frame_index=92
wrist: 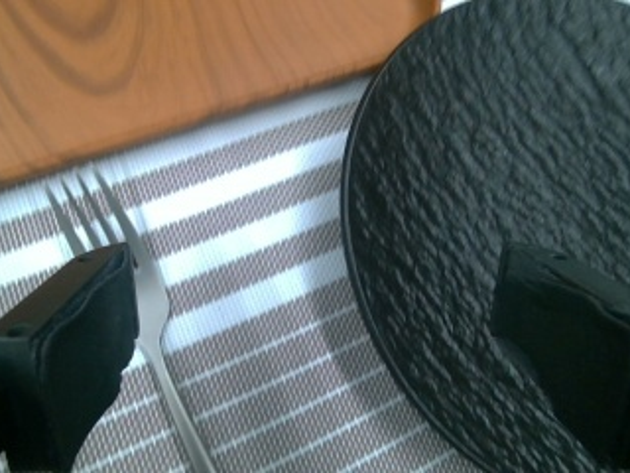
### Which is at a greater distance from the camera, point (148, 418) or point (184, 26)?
point (184, 26)

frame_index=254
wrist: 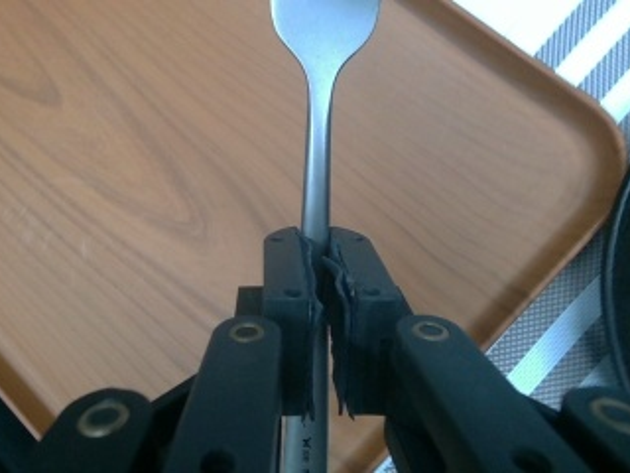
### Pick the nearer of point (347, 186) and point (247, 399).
point (247, 399)

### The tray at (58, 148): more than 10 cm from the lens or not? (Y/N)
Y

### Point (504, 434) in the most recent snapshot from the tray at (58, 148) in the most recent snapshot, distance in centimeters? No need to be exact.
23 cm

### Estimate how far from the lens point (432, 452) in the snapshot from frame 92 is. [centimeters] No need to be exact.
16 cm

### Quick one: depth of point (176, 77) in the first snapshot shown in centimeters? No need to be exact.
17 cm

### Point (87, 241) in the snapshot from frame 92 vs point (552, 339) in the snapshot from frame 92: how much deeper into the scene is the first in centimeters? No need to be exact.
7 cm

